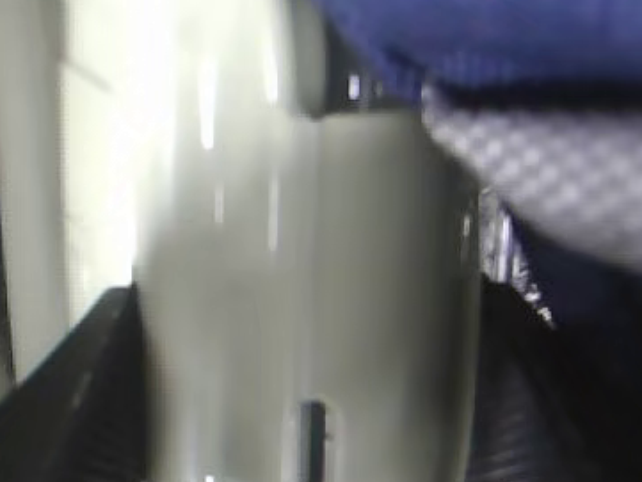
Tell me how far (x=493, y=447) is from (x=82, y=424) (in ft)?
0.16

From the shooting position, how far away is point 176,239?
0.310 ft

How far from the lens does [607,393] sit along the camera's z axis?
0.294 ft

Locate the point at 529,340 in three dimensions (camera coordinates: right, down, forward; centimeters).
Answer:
(2.3, 1.1, 10.0)

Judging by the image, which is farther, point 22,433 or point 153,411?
point 153,411

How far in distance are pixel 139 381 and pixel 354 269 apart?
38 mm

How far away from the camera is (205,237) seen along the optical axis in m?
0.09

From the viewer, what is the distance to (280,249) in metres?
0.09

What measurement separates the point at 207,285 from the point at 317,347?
1.4cm

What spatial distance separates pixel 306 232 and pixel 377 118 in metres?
0.01

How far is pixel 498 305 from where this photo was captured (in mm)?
109

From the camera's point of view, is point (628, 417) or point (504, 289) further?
point (504, 289)

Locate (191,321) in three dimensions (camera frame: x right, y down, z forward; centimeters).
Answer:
(-1.4, 0.9, 9.7)

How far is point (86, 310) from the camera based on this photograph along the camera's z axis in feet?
0.38

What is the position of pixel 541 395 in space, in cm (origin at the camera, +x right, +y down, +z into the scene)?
(2.2, 1.6, 9.1)

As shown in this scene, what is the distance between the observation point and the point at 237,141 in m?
0.09

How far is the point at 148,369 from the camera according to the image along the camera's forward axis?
10.9cm

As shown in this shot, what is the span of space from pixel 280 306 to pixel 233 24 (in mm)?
29

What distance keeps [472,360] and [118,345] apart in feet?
0.14

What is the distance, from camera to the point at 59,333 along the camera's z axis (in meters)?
0.12
